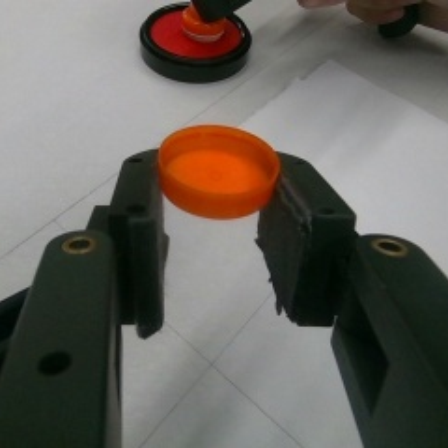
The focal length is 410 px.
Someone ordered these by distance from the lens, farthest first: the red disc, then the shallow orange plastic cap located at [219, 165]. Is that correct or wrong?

correct

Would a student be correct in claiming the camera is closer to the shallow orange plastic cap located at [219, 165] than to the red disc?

yes

